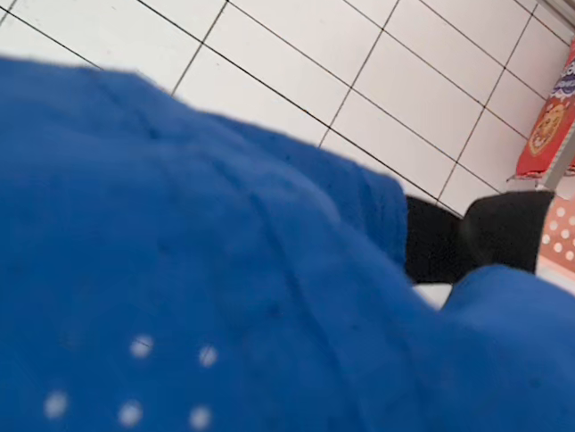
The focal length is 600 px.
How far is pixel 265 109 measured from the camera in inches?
29.27

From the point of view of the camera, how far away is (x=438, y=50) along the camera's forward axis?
0.76 metres

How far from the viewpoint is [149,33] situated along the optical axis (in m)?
0.73

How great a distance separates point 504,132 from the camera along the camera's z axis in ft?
2.55

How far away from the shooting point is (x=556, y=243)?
542mm

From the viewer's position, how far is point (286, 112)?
2.450 feet

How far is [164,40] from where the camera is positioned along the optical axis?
0.73 metres

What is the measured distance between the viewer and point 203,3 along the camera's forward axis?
0.73 meters

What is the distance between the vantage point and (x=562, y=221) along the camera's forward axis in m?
0.54
